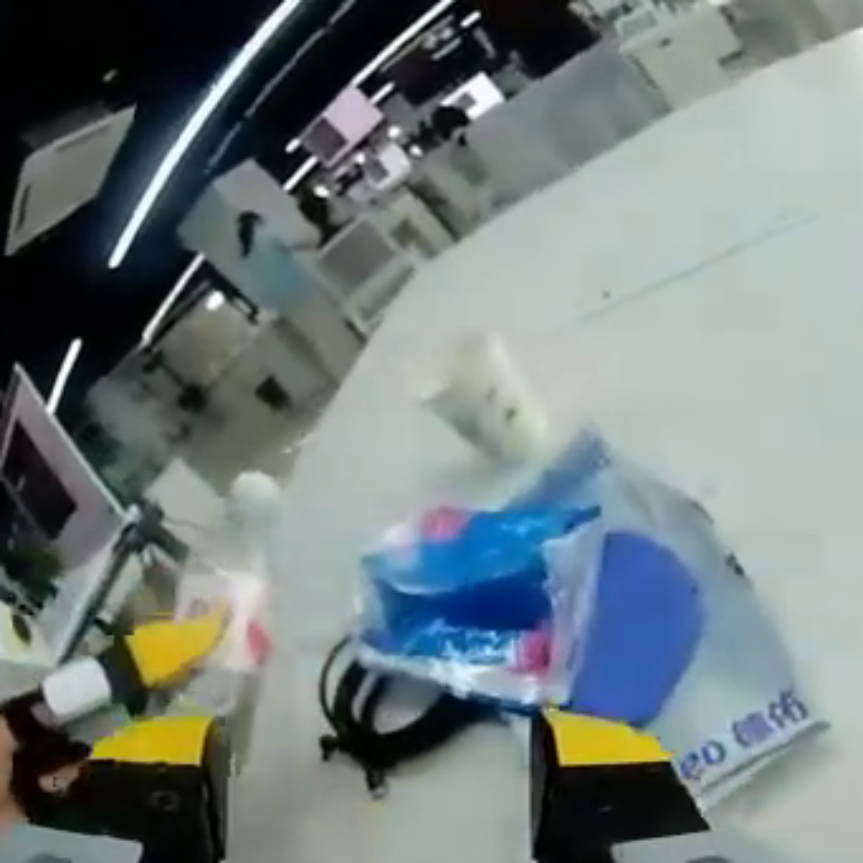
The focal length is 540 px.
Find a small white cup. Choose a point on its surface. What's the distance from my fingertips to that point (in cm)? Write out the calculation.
Where the fingertips would meet: at (413, 694), depth ≈ 12.8 cm
Small white cup: at (484, 391), depth ≈ 34.3 cm
Ahead = object depth - fingertip depth = 34.3 - 12.8 = 21.5 cm
Right of the fingertips ≈ 6.4 cm
Down from the fingertips ≈ -11.1 cm
Distance = √(ahead² + right² + down²) = √(21.5² + 6.4² + (-11.1)²) = 25.0 cm
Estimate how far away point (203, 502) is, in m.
2.104
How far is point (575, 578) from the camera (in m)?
0.217
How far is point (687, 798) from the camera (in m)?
0.064
